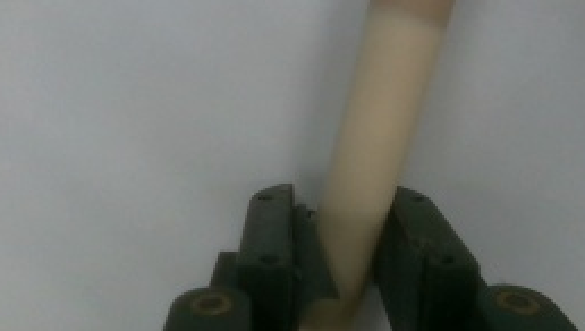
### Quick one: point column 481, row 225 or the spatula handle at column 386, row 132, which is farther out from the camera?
Point column 481, row 225 is the more distant one.

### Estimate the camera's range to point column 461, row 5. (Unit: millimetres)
Somewhere near 103 millimetres.

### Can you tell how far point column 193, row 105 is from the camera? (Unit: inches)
4 inches or so.

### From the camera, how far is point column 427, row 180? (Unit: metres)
Estimated at 0.11 metres.

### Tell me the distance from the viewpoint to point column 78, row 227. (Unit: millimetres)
118 millimetres from the camera.

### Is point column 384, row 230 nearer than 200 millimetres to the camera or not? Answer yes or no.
yes

